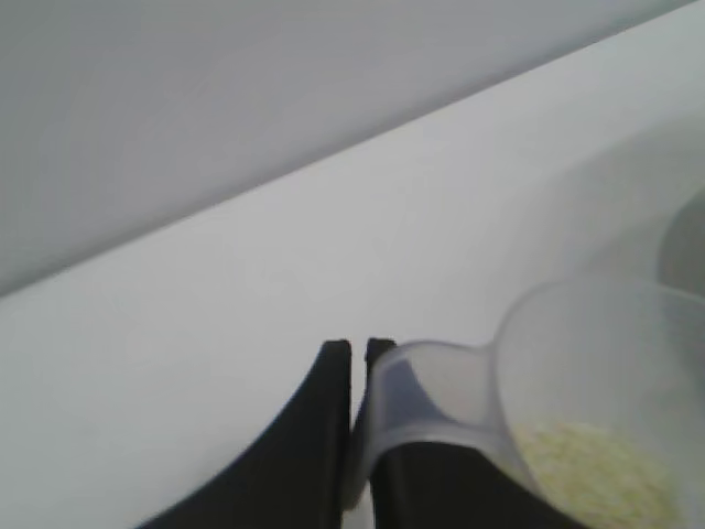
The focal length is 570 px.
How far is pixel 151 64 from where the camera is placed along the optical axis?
0.906 feet

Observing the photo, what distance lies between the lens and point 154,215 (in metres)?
0.317

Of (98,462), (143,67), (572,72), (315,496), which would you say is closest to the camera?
(315,496)

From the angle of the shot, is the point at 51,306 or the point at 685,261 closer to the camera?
the point at 685,261

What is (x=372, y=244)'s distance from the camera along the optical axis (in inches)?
11.03

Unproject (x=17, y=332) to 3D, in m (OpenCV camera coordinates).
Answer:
(-0.166, 0.040, 0.277)

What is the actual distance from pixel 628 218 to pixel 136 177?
24.4 centimetres

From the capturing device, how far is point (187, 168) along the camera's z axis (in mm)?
311

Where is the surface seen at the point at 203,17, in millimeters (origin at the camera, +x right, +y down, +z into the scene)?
(-75, -112, 276)

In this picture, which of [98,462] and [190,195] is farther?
[190,195]

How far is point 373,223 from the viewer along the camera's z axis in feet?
0.964

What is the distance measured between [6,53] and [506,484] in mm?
269

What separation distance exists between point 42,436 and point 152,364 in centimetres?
4.7

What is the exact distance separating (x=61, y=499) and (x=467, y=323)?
161 millimetres

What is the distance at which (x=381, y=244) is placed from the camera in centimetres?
27.9

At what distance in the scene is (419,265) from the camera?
0.262 metres

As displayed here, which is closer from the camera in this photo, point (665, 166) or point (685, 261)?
point (685, 261)

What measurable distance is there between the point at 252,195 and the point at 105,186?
0.079 metres

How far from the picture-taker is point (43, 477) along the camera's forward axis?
0.210 m

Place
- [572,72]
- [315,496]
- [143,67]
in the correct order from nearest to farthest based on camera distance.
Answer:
[315,496] → [143,67] → [572,72]

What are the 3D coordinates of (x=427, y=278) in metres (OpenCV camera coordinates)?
(0.030, 0.013, 0.254)

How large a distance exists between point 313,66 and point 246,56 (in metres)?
0.039

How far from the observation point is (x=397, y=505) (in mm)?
65
